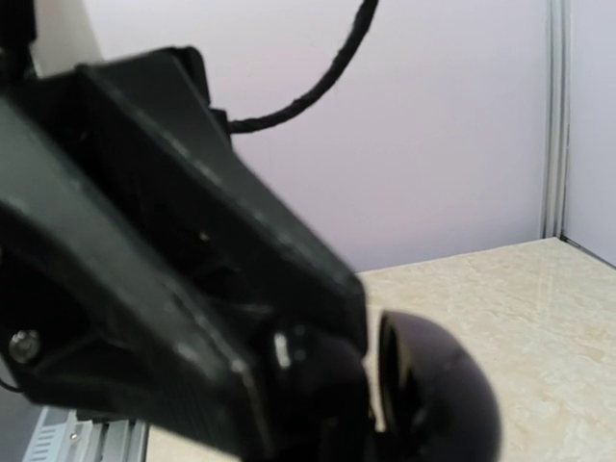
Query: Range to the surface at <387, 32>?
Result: It's roughly 0.733 meters from the lens.
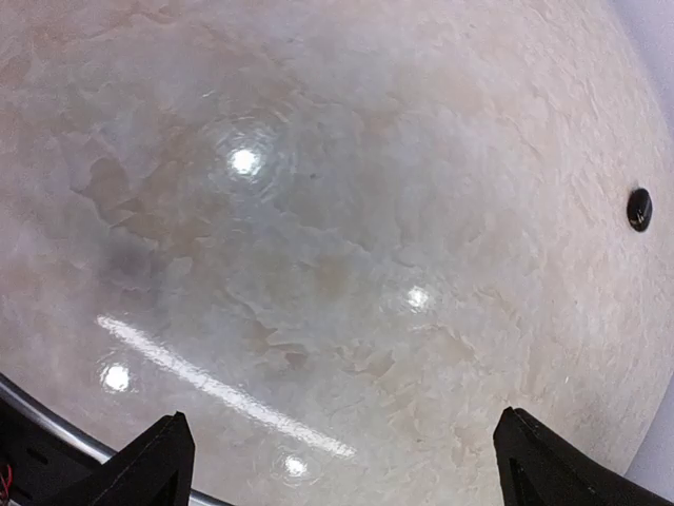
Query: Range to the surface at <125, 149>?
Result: It's roughly 0.170 meters from the lens.
